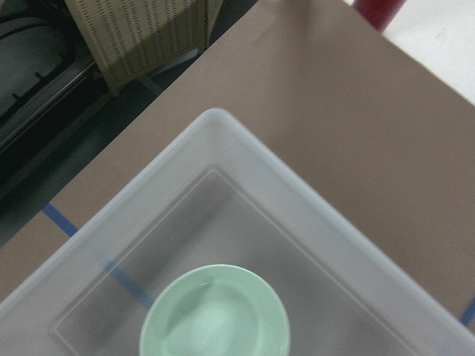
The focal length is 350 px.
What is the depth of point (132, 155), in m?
0.354
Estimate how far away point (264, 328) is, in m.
0.320
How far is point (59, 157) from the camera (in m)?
1.158
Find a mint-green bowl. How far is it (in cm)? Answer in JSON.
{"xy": [218, 311], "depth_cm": 32.1}
